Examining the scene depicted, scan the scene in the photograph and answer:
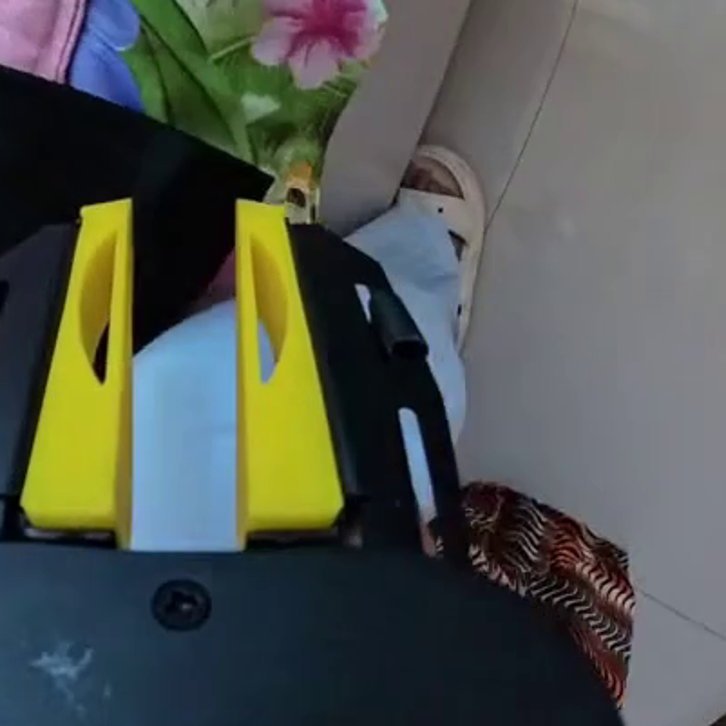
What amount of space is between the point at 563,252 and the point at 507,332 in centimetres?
12.0

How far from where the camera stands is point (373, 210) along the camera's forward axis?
1.799ft

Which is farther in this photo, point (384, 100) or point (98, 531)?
point (384, 100)

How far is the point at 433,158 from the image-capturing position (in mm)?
594

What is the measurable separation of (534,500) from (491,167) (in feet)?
1.40

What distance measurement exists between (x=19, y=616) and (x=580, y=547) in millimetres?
677

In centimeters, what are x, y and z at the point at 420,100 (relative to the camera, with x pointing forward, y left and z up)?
(48.5, -7.3, 26.0)

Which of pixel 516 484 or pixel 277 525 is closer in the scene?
pixel 277 525

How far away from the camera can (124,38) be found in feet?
0.48

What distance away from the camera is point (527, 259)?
63.1 centimetres

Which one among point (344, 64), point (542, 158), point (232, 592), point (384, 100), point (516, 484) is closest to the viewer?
point (232, 592)

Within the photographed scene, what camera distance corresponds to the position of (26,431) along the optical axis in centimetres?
6.3

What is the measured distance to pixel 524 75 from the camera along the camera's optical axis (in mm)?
563

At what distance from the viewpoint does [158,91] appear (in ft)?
0.53

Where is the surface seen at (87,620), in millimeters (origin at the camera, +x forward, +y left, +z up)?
(47, 26, -29)

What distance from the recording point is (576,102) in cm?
55.5

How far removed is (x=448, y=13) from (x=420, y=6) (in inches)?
2.91

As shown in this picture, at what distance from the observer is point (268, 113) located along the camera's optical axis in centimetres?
19.8

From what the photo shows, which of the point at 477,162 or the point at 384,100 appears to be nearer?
the point at 384,100

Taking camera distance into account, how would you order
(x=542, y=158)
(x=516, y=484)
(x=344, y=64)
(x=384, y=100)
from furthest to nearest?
(x=516, y=484)
(x=542, y=158)
(x=384, y=100)
(x=344, y=64)

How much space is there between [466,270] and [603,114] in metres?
0.25

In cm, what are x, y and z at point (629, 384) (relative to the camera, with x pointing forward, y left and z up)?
(62.8, -33.5, -4.5)

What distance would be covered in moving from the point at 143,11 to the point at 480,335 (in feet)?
1.94
